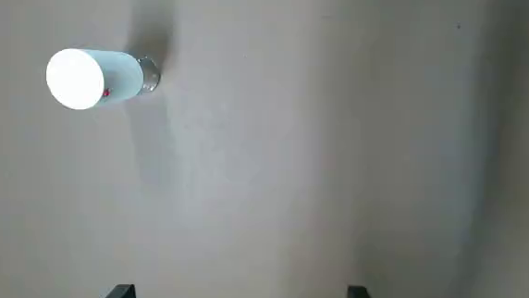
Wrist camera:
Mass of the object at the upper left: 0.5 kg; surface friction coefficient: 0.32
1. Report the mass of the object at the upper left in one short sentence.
The object's mass is 0.5 kg.
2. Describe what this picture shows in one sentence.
A pale blue cylindrical object with a bright white round end and a small red mark is at the upper left of a plain greyish surface, with two dark gripper tips at the bottom edge.
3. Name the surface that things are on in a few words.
A plain, smooth greyish surface
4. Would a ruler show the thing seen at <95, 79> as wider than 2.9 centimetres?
yes
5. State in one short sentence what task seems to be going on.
The gripper may be about to approach or pick up the cylindrical object, though it isn't touching it yet.
